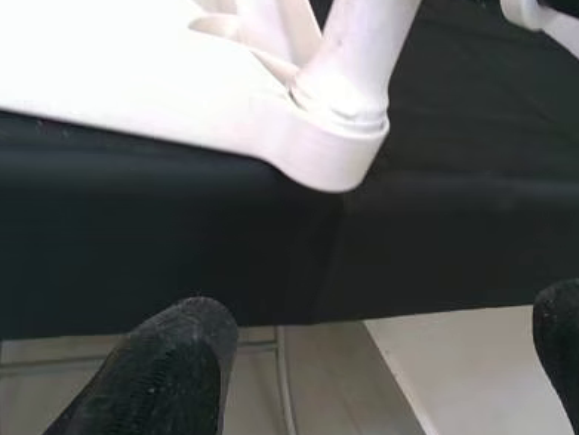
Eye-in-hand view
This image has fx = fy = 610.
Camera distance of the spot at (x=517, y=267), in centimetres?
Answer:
~41.2 centimetres.
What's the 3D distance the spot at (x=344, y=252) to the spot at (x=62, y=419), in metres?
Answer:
~0.268 metres.
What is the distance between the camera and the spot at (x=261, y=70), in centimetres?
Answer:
~29.3 centimetres.
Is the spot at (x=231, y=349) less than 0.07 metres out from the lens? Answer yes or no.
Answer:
No.
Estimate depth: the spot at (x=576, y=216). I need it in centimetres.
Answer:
~41.7 centimetres.
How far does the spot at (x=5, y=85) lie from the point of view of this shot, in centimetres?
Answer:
~26.8 centimetres.
